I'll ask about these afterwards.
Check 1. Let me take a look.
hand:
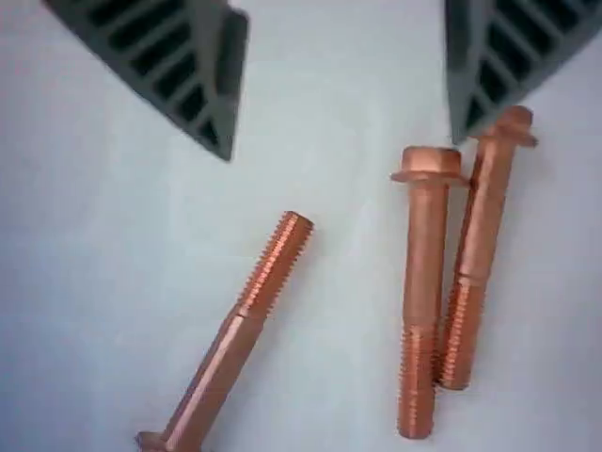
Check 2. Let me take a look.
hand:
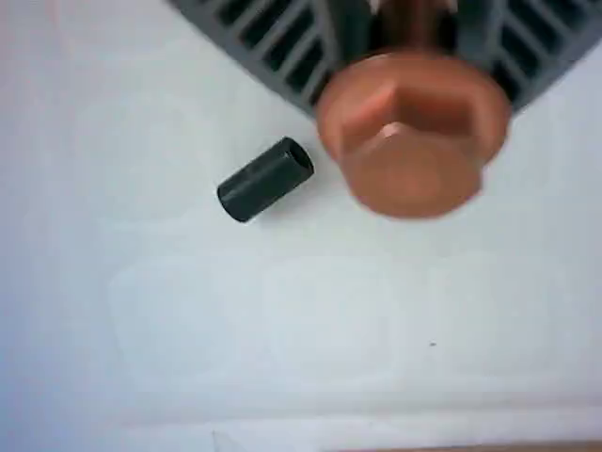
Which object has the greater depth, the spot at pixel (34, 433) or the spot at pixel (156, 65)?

Out of the spot at pixel (34, 433) and the spot at pixel (156, 65), the one further from the camera is the spot at pixel (156, 65).

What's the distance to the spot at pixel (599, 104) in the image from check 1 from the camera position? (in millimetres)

The distance between the lens and the spot at pixel (599, 104) in the image from check 1 is 195 mm.

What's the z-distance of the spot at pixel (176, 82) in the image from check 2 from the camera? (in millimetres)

Looking through the camera, the spot at pixel (176, 82) in the image from check 2 is about 315 mm away.

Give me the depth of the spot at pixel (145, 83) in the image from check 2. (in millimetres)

The z-distance from the camera to the spot at pixel (145, 83) in the image from check 2 is 316 mm.

